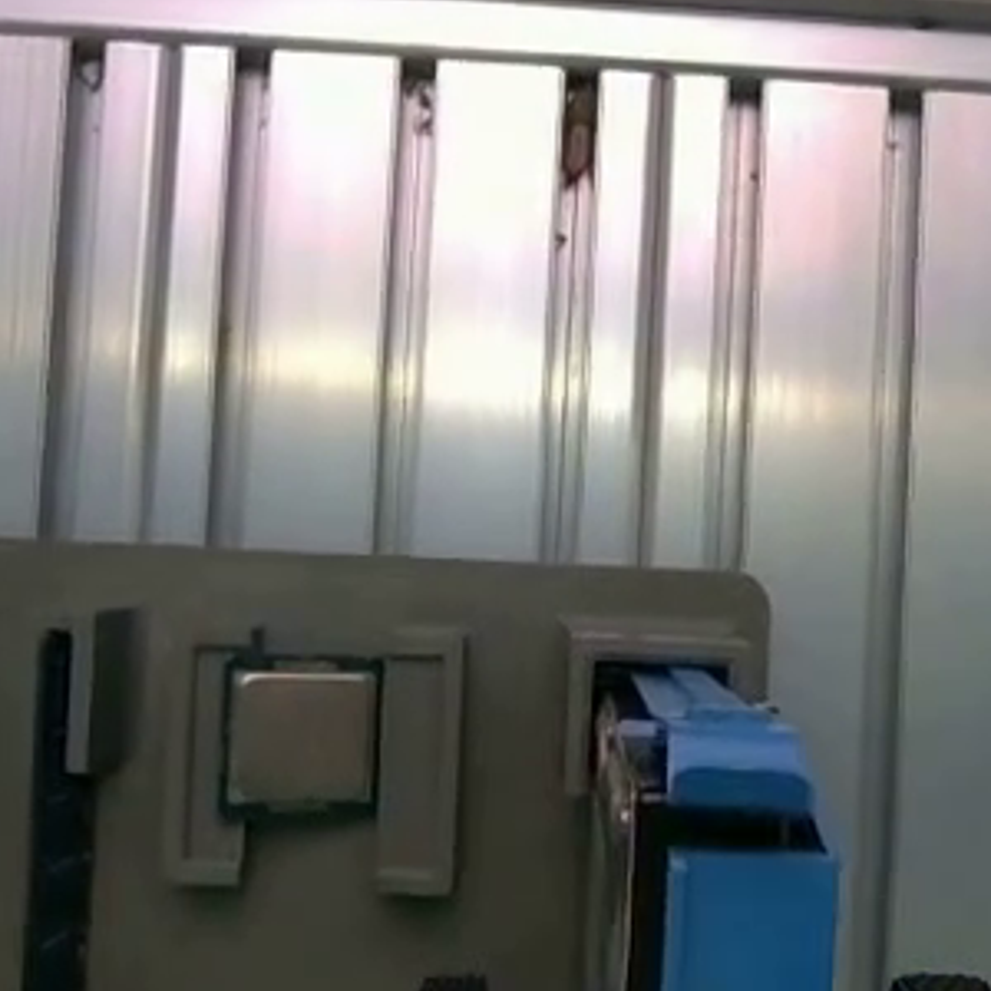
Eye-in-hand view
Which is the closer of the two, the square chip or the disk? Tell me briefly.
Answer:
That's the disk.
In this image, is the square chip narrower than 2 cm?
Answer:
no
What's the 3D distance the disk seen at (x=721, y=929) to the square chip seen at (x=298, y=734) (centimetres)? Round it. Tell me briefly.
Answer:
Around 16 cm.
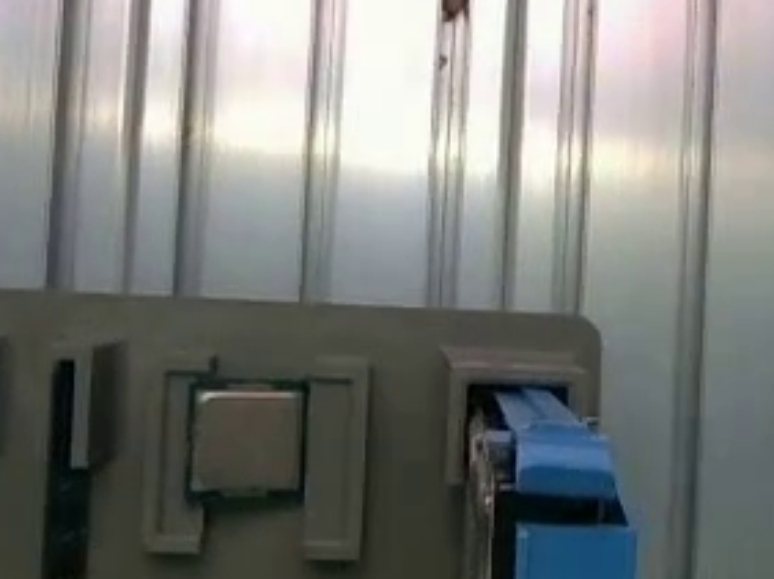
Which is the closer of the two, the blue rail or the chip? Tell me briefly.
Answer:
That's the blue rail.
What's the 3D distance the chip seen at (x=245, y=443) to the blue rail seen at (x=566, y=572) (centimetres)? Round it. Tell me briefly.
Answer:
Around 16 cm.
